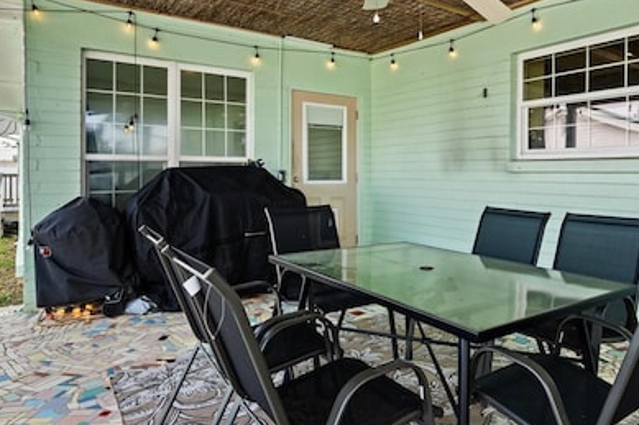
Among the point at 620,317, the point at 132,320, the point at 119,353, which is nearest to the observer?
the point at 620,317

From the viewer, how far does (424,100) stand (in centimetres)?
515

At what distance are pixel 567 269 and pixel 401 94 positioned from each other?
11.6 feet

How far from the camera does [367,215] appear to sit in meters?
6.16

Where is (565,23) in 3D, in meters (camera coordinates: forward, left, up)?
(3.57, -2.14, 1.64)

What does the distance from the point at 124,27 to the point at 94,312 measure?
269cm

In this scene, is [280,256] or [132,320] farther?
[132,320]

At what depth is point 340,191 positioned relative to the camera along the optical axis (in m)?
6.00

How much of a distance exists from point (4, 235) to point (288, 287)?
28.2 feet

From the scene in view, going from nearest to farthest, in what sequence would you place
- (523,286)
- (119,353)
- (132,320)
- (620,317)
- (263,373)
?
(263,373) → (523,286) → (620,317) → (119,353) → (132,320)

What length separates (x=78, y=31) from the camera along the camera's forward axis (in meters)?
4.50

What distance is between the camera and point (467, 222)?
4680mm

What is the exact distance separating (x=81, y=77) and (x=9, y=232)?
21.9 feet

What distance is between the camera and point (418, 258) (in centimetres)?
273

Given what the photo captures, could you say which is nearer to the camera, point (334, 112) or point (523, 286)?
point (523, 286)

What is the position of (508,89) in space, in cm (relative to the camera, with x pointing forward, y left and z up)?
(411, -183, 119)

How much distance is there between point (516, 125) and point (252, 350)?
3.67 m

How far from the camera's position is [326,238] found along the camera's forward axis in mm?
3419

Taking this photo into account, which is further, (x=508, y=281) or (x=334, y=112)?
(x=334, y=112)

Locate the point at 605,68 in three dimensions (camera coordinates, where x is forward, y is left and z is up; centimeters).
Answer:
(340, -238, 120)

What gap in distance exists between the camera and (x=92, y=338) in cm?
374

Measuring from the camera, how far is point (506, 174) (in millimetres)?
4207

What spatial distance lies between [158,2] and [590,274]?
168 inches
